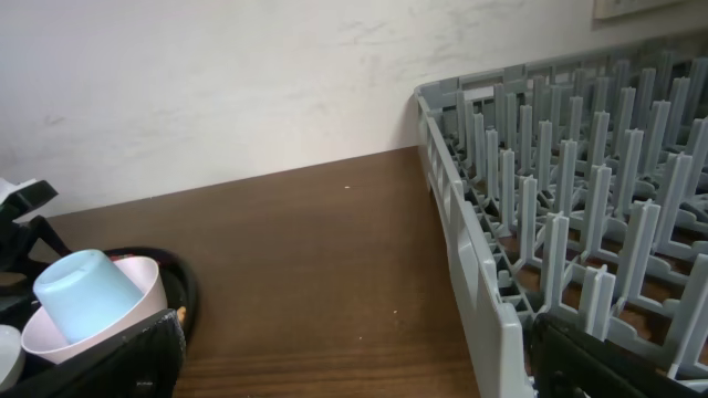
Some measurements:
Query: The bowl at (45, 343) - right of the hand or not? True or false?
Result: false
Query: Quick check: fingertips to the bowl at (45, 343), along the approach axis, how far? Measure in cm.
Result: 15.8 cm
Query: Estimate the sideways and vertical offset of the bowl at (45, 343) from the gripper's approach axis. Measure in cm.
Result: 26.9 cm left; 17.5 cm down
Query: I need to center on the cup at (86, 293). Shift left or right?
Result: left
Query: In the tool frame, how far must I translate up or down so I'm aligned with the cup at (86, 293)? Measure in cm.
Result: 13.4 cm down
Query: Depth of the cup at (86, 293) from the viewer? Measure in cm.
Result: 31.1 cm
